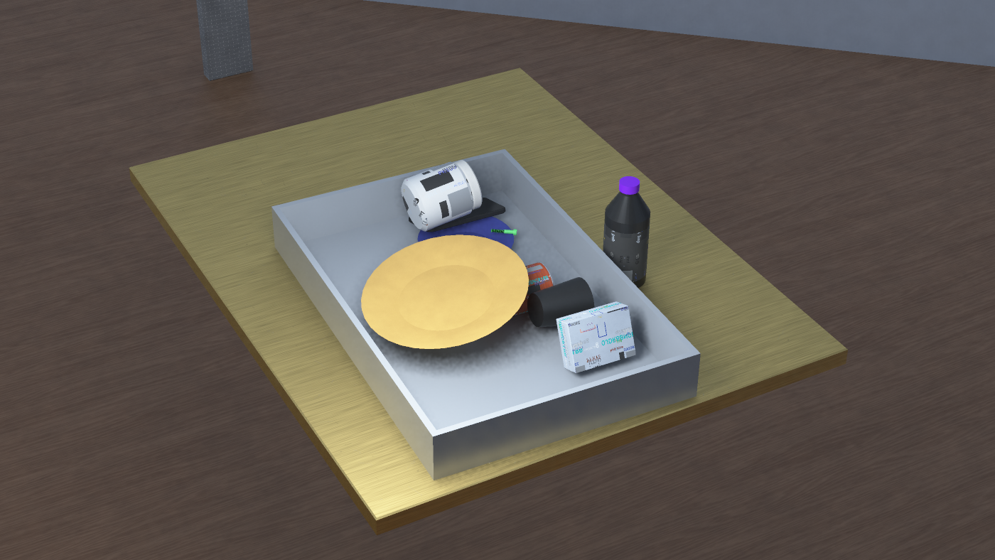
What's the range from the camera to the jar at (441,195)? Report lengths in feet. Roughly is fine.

The camera sees the jar at (441,195) at a depth of 8 feet.

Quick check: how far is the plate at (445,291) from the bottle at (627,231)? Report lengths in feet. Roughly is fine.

distance from the plate at (445,291) to the bottle at (627,231) is roughly 1 foot

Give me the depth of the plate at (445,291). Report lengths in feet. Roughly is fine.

In camera coordinates, the plate at (445,291) has a depth of 8 feet.

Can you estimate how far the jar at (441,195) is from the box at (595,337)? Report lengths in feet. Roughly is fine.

distance from the box at (595,337) to the jar at (441,195) is roughly 1 foot

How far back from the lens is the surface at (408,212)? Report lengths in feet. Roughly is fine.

The depth at the surface at (408,212) is 9 feet.

